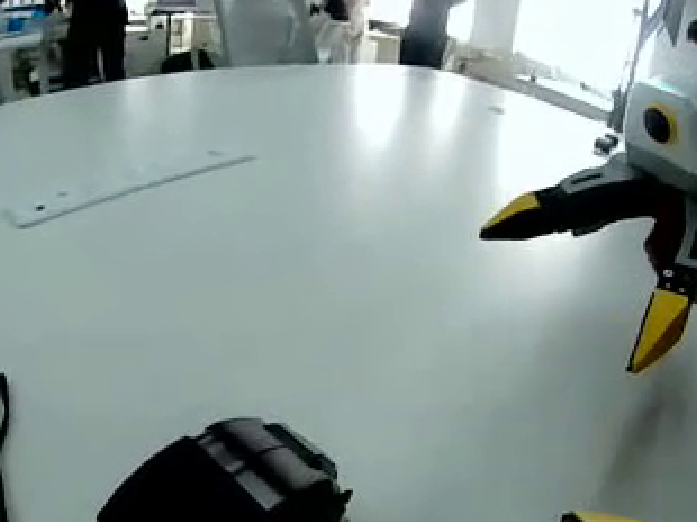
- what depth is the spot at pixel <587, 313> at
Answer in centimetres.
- 36.6 cm
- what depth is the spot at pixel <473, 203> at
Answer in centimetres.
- 53.0 cm
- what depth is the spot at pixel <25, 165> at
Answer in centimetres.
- 47.0 cm
